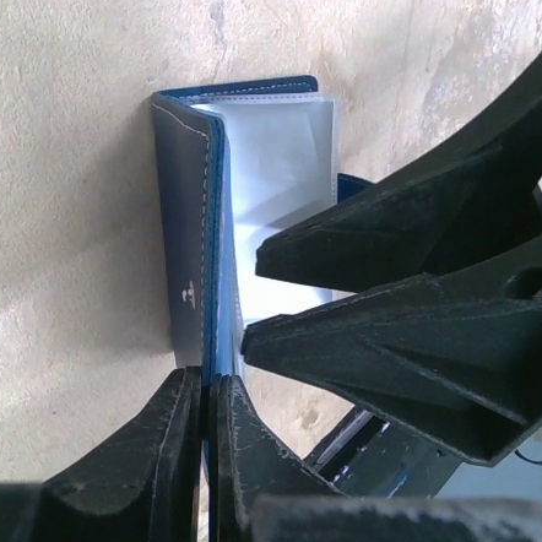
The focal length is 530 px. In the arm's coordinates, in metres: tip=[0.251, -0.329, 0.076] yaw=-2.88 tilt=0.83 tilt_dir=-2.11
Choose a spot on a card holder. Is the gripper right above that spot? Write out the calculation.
Card holder: at (251, 179)
Spot straight below the gripper: (105, 318)
Error right in the picture ≈ 0.060 m
Error up in the picture ≈ 0.049 m
Picture right, in the arm's axes = (cos(yaw), sin(yaw)) = (cos(-2.88), sin(-2.88)) = (-0.966, -0.259)
Picture up, in the arm's axes = (-sin(yaw), cos(yaw)) = (0.259, -0.966)
Move = error right * picture right + error up * picture up = 0.060 * (-0.966, -0.259) + 0.049 * (0.259, -0.966) = (-0.045, -0.063) m
Target = tip + move = (0.251, -0.329) + (-0.045, -0.063) = (0.206, -0.392) m
Length of the move = sqrt((-0.045)^2 + (-0.063)^2) = 0.077 m
Lined up (within 0.02 m)? 0.077 >= 0.02, so no
